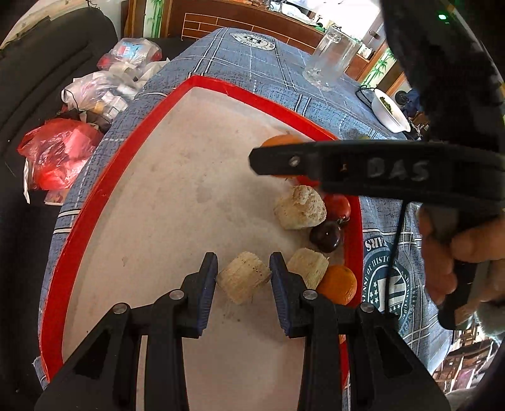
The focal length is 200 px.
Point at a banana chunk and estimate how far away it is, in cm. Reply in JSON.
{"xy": [246, 273], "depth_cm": 10.6}
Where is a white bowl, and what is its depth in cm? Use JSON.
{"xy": [397, 123], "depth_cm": 34.3}
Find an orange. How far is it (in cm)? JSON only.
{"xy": [337, 286], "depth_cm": 12.2}
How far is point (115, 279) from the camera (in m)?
0.101
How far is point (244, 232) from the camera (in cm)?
14.6
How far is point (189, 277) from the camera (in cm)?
9.3
